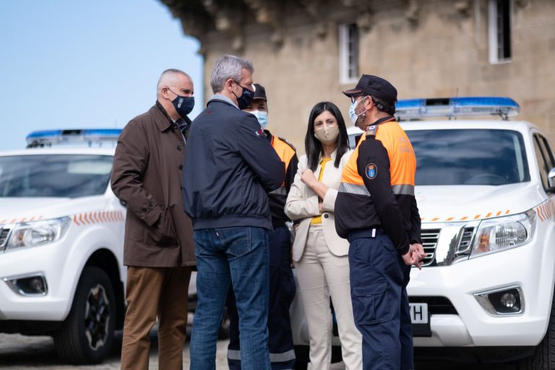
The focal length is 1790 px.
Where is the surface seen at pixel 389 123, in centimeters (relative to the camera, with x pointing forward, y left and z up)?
(970, -60, 33)

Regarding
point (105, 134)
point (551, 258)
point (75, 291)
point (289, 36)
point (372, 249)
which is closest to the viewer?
point (372, 249)

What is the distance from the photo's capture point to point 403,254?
9.50m

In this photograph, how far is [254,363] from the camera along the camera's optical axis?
967 cm

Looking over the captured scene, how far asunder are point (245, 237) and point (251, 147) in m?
0.49

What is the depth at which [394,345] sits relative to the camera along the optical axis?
935 cm

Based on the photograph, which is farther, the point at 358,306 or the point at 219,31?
the point at 219,31

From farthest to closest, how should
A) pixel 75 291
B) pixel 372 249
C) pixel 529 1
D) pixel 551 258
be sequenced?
pixel 529 1
pixel 75 291
pixel 551 258
pixel 372 249

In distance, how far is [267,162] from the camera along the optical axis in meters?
9.73

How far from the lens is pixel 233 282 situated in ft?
32.0

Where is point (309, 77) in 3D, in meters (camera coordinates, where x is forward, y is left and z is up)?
(44.91, -0.81, 2.69)

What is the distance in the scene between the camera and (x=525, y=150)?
13750 millimetres

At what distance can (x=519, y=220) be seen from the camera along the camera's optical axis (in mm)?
11492

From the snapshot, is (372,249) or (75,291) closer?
(372,249)

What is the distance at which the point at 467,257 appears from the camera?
11.4 metres

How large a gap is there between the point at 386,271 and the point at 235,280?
866 millimetres

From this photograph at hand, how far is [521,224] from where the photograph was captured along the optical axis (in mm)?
11477

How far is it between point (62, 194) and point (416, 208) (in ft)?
21.3

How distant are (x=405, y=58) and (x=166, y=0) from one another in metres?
10.9

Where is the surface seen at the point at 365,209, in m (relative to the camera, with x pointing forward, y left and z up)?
(9.51, -0.47, -0.13)

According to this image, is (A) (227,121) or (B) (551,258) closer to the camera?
(A) (227,121)

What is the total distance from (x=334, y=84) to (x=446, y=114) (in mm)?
28122

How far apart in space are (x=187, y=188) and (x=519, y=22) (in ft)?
89.4
